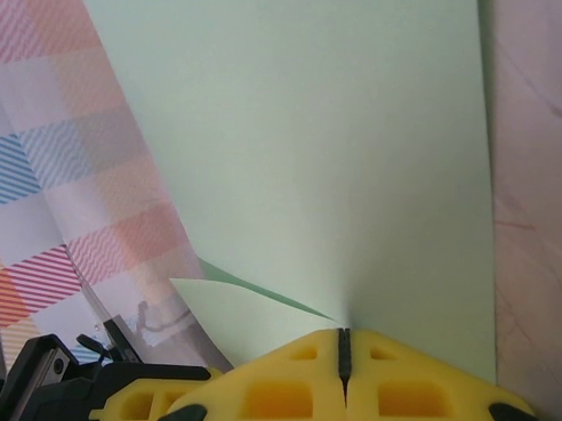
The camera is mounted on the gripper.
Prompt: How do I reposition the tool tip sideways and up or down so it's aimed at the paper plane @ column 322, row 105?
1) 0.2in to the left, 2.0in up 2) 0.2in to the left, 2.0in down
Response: 1

